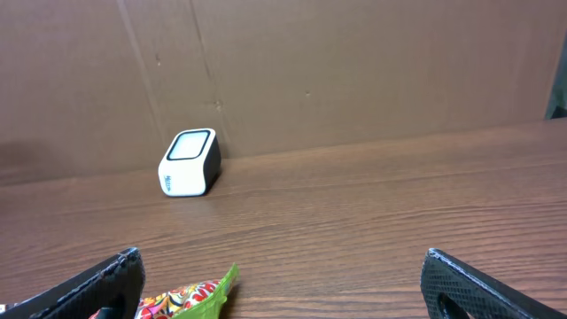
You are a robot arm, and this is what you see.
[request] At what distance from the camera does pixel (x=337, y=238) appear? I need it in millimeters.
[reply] 365 mm
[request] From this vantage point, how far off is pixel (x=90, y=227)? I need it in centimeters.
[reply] 49 cm
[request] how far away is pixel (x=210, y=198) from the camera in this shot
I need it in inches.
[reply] 20 in
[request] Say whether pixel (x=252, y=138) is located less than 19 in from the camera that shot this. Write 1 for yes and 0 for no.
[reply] 0
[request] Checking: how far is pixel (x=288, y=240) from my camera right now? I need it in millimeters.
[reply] 378 mm
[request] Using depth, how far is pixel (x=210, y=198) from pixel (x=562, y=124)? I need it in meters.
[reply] 0.68 m
